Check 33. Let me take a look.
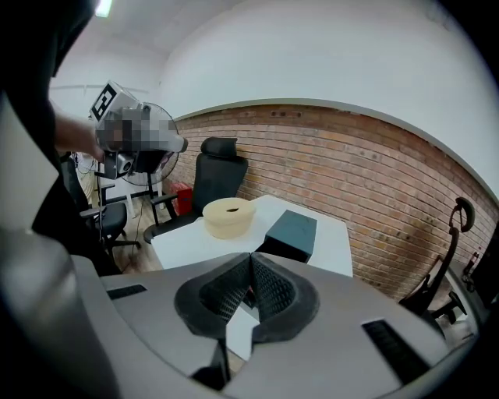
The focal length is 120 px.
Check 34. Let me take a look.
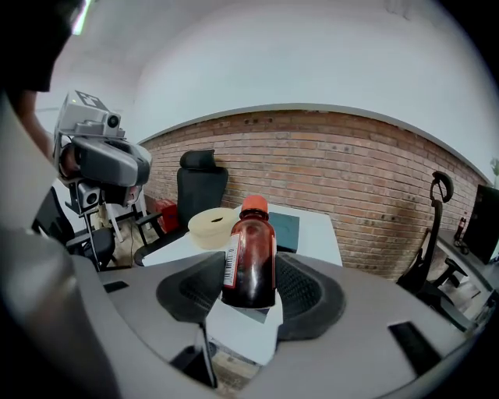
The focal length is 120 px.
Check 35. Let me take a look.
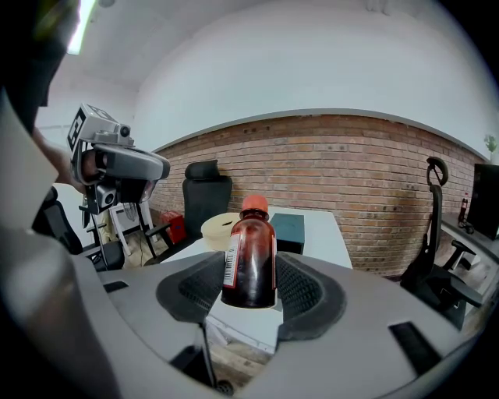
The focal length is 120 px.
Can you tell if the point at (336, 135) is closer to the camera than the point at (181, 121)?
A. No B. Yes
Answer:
B. Yes
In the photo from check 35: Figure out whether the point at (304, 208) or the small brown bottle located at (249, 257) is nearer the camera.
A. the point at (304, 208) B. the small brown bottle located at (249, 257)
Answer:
B. the small brown bottle located at (249, 257)
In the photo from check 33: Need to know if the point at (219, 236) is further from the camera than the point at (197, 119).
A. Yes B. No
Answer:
B. No
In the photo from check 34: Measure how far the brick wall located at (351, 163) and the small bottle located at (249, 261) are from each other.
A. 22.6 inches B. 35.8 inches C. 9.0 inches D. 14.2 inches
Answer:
B. 35.8 inches
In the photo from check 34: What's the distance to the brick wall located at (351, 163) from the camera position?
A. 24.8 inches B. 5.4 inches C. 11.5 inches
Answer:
A. 24.8 inches
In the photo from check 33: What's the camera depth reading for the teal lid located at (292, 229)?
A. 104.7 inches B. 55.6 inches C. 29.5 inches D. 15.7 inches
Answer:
D. 15.7 inches
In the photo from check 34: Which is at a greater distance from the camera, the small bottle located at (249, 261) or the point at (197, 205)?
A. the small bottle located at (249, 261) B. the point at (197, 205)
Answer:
B. the point at (197, 205)
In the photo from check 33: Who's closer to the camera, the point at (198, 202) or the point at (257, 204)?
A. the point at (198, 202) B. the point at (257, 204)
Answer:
B. the point at (257, 204)
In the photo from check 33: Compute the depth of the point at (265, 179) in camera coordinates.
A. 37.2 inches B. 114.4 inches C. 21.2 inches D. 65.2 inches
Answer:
A. 37.2 inches
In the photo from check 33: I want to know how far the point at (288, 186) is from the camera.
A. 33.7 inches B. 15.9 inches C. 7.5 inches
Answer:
A. 33.7 inches
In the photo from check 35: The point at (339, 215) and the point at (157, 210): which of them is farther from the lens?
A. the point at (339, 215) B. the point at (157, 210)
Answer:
B. the point at (157, 210)
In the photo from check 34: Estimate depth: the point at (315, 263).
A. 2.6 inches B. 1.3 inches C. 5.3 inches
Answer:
A. 2.6 inches
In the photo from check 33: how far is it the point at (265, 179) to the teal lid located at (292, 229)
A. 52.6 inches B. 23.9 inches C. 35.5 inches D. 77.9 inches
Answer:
B. 23.9 inches
